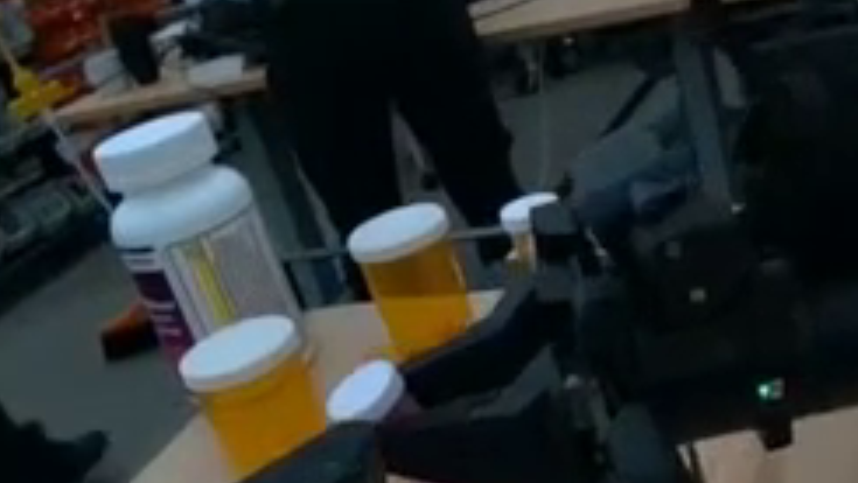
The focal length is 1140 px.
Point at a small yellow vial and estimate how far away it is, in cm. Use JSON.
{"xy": [246, 379], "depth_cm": 41.8}
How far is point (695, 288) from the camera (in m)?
0.35
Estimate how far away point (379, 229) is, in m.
0.52
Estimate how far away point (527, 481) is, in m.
0.37
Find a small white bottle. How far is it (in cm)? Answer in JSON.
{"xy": [194, 243], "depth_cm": 50.3}
